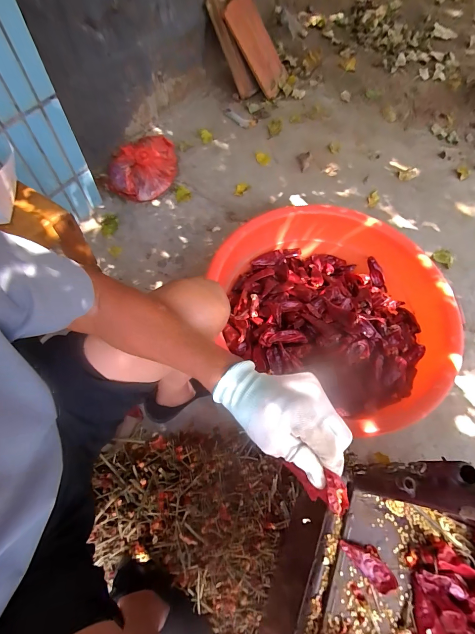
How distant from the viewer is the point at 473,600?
0.316 meters

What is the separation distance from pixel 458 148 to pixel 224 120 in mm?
915

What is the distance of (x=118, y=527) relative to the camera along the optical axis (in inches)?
24.77

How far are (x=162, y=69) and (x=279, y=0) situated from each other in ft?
2.653

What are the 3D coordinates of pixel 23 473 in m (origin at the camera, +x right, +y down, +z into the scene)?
(-0.218, 0.159, 0.291)

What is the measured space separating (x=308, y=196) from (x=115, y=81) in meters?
0.710

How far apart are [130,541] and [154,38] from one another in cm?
138.9

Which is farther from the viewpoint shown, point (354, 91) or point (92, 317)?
point (354, 91)

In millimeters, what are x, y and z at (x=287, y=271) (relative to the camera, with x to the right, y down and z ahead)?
(134, -125, 830)

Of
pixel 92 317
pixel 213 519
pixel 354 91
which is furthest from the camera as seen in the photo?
pixel 354 91

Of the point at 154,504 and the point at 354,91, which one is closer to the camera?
the point at 154,504

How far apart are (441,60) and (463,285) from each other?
1.150 metres

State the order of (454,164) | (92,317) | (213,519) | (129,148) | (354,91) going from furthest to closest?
(354,91) > (454,164) > (129,148) > (213,519) > (92,317)

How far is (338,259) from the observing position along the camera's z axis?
895 millimetres

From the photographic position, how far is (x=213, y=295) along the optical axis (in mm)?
407

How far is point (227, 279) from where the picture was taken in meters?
0.797

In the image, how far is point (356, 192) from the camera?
110.5cm

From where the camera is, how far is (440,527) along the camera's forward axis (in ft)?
1.164

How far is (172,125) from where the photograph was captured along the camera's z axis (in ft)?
4.088

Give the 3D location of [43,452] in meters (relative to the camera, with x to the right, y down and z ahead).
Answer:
(-0.225, 0.157, 0.333)

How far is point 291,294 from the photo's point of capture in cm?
76.6

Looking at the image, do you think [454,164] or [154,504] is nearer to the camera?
[154,504]

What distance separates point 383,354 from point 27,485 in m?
0.669
